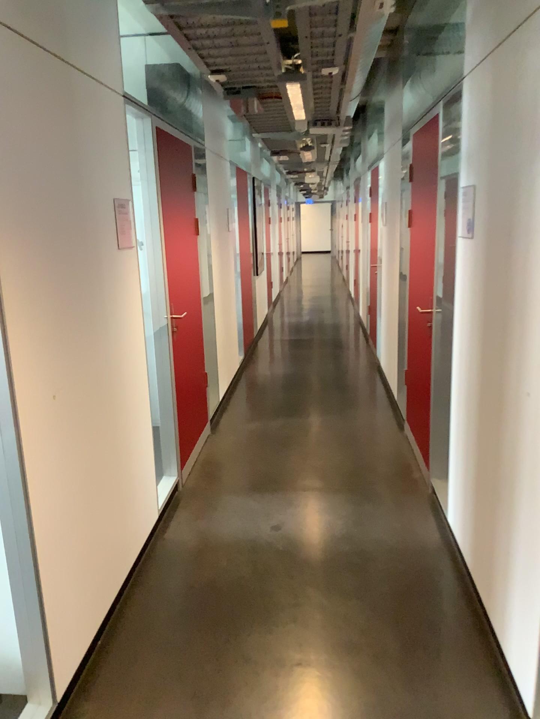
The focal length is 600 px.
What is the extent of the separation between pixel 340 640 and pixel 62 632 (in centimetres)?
104

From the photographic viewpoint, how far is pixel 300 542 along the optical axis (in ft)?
9.92

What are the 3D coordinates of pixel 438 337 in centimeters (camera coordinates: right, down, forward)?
(92, -8, 322)

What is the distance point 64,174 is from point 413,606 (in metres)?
2.17

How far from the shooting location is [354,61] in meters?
3.01

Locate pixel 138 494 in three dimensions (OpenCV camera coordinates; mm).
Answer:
(-630, 687, 2869)

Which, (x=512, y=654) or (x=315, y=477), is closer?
(x=512, y=654)

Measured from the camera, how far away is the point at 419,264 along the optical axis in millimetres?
3879

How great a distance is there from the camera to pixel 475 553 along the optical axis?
2402mm

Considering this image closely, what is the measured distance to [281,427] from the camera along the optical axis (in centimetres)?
470

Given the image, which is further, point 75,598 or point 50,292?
point 75,598

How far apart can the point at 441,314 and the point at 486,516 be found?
1.23 m

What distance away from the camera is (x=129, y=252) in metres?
2.84

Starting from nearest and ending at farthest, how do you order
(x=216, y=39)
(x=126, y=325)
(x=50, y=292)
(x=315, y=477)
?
(x=50, y=292), (x=216, y=39), (x=126, y=325), (x=315, y=477)

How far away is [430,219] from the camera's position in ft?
11.8

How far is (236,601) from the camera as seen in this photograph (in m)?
2.57

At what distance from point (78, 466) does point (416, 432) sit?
2.58m

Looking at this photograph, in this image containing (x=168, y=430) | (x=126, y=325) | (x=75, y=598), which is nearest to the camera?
(x=75, y=598)

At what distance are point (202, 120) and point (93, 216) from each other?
265 cm

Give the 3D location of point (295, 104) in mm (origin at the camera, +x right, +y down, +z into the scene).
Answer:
(168, -1573, 3787)

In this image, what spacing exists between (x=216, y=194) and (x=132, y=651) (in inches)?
141

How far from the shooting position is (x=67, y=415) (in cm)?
203
